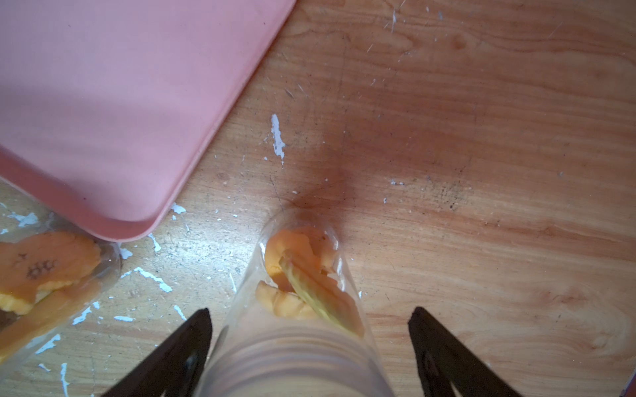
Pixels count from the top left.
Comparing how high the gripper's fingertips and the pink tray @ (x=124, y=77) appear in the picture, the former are lower.
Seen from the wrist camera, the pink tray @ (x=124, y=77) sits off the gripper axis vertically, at 8.6 centimetres up.
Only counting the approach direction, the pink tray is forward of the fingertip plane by 9.5 centimetres.
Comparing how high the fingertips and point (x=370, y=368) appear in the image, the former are higher.
